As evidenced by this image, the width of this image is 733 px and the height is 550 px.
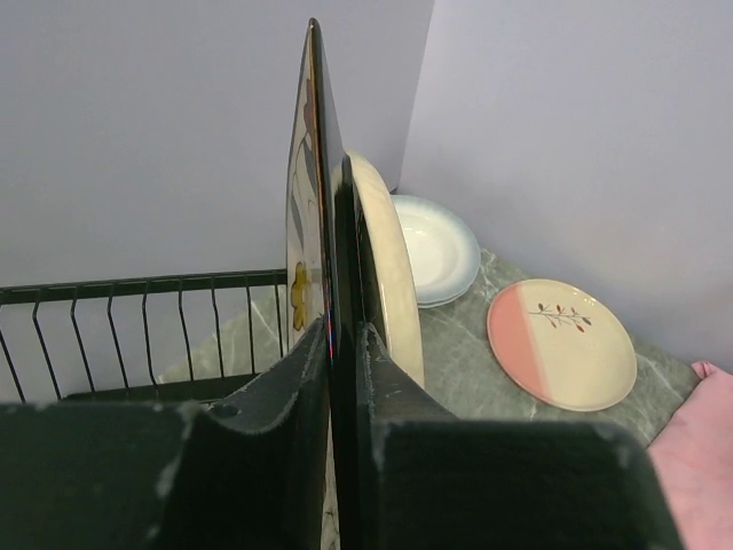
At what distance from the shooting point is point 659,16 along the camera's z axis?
0.458m

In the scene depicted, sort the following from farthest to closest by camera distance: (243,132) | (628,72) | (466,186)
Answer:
1. (466,186)
2. (628,72)
3. (243,132)

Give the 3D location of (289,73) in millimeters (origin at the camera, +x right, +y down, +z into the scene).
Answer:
(-78, -211, 462)

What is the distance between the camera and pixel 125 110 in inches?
13.57

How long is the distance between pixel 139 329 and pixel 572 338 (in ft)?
1.840

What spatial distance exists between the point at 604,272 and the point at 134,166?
0.627 metres

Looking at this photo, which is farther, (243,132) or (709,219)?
(709,219)

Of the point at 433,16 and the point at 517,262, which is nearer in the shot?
the point at 433,16

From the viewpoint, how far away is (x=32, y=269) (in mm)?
354

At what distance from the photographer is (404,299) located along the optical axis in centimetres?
14.9

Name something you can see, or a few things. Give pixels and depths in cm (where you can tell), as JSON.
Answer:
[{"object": "round cream plate", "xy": [387, 264], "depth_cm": 15.2}, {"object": "square plate", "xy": [300, 195]}]

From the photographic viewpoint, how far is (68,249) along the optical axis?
0.369 m

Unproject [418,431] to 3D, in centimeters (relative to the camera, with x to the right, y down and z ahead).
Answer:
(0.4, 1.2, 3.4)

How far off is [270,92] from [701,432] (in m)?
0.638

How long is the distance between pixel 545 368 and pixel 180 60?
545 millimetres

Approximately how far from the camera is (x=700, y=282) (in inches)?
22.99

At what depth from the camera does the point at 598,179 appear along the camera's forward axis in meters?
0.590

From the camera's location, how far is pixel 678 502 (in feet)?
1.587
